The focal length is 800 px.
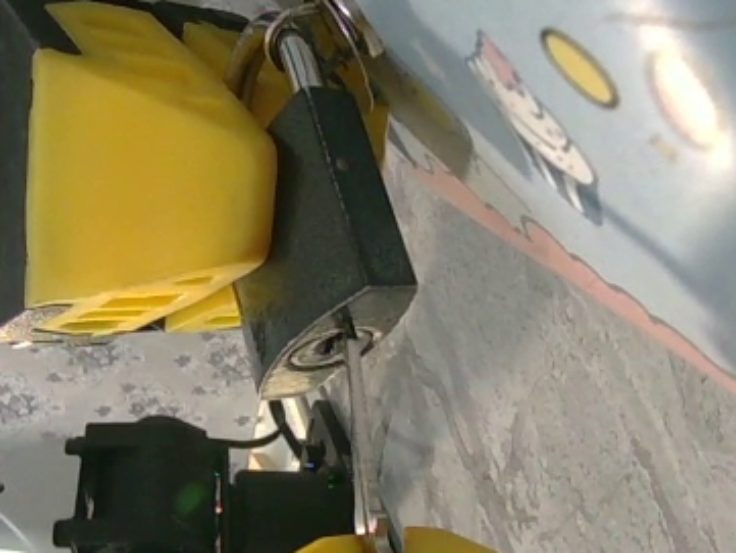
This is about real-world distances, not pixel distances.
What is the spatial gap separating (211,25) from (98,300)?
6.2 centimetres

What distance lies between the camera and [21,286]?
0.360 ft

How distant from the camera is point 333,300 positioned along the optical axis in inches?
3.50

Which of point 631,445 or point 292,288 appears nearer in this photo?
point 292,288

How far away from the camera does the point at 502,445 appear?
0.30 m

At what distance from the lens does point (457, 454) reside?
1.099 ft

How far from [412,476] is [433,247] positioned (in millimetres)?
110

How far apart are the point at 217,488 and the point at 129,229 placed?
34.8cm

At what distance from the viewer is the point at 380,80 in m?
0.10

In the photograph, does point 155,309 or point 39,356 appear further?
point 39,356

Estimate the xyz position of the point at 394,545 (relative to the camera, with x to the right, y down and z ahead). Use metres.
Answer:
(0.003, 0.029, 0.087)

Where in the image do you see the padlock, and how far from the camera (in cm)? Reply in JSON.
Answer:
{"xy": [331, 225], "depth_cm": 9.0}

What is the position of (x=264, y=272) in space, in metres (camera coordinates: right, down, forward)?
(-0.013, -0.001, 0.103)

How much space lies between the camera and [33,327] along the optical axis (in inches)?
4.81

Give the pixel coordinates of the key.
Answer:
(357, 439)

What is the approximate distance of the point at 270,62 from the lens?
0.360 feet

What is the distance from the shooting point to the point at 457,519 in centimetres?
32.8
